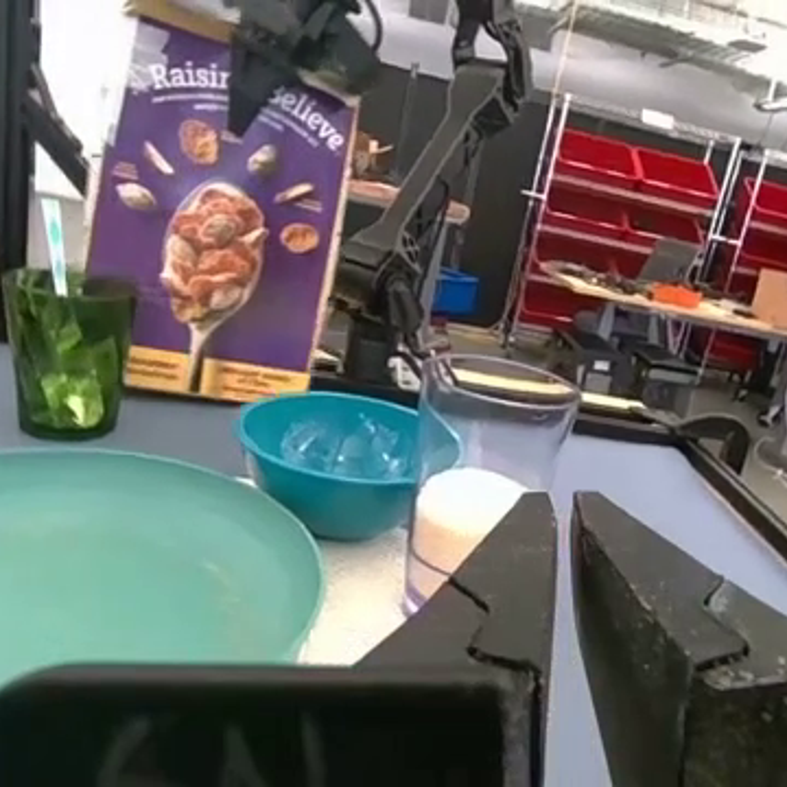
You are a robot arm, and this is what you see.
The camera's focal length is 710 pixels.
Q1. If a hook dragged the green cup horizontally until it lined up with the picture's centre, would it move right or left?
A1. Right.

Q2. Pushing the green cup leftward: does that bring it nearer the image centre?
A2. No.

